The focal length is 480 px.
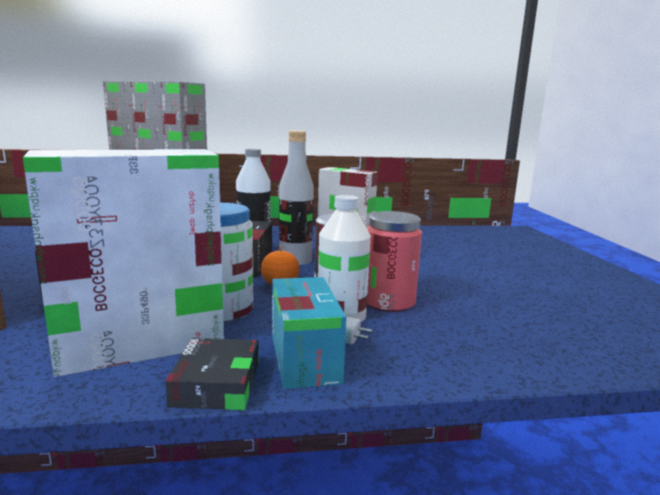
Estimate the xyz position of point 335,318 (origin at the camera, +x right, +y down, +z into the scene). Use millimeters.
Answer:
(5, 69, 468)

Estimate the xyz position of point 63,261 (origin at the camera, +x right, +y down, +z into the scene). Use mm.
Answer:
(-255, 13, 460)

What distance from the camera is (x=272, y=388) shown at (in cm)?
48.1

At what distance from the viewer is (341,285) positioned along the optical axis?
61.1 cm

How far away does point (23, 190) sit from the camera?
3.680 feet

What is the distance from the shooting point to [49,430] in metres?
0.417

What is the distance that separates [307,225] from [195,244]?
0.350m

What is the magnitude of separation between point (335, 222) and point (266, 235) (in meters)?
0.259

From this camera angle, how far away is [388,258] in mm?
645

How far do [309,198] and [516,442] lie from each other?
3.791ft

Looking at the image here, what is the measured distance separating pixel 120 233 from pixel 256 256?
1.035 ft

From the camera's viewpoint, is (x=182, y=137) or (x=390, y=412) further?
(x=182, y=137)

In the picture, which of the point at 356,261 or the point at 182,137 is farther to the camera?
the point at 182,137

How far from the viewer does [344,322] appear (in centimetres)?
47.2

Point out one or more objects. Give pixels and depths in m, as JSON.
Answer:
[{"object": "bottle", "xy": [346, 256], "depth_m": 0.600}, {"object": "box", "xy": [308, 332], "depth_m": 0.467}, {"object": "jar", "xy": [393, 261], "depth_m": 0.645}]

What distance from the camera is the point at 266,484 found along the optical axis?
1.310m

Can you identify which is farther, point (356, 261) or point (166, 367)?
point (356, 261)

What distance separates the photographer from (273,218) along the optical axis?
122.7 centimetres
